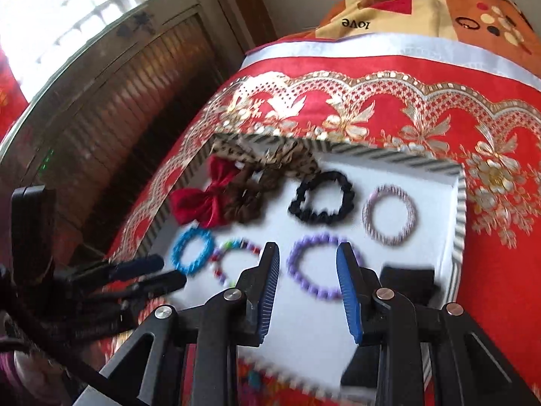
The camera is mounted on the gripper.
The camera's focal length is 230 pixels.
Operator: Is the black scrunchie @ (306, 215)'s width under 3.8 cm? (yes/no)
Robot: no
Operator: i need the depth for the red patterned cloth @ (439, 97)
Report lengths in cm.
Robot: approx. 26.2 cm
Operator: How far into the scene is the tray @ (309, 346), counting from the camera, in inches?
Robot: approx. 6.7 in
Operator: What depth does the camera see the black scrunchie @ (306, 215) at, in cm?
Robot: approx. 23.5 cm
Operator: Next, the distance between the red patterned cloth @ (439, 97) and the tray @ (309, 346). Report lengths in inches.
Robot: approx. 13.0 in
